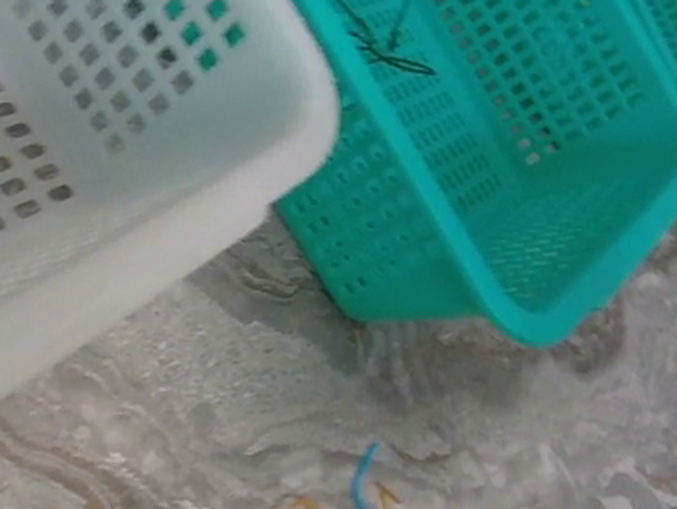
Relative to the camera, the spot at (455, 453) sits at a depth of 37.9 cm.
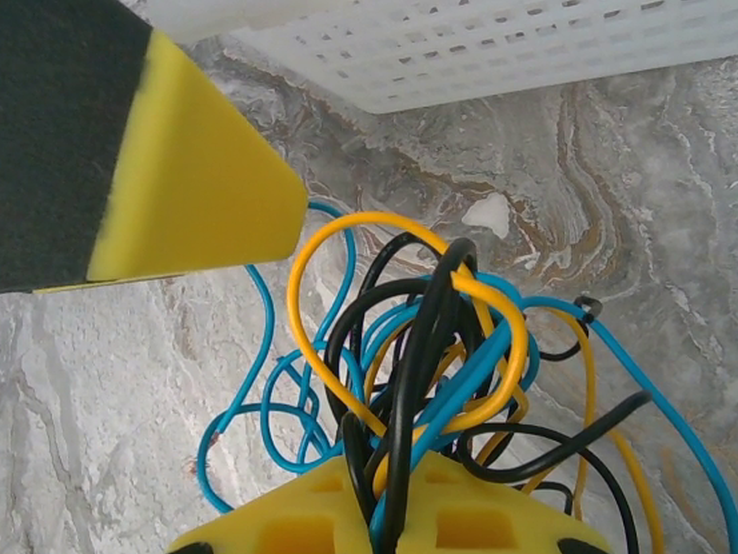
Relative to the camera, the spot at (693, 175) sits at a depth of 17.9 cm.
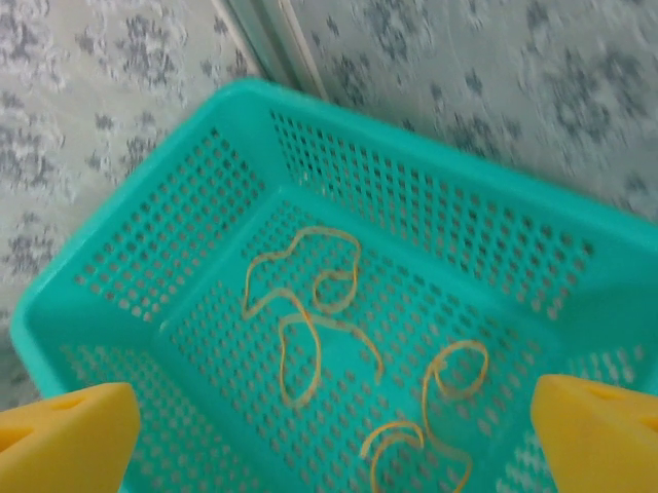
Relative to the camera, the spot at (88, 176) sits at a depth of 31.1 cm.
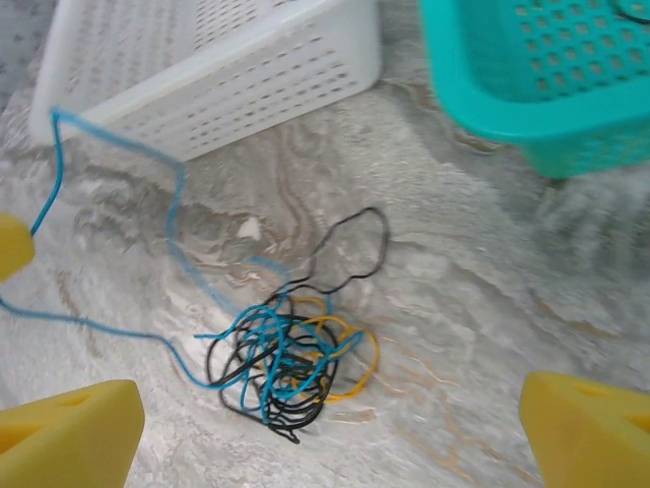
Relative to the camera, the spot at (610, 149) sits at a depth of 16.5 cm.
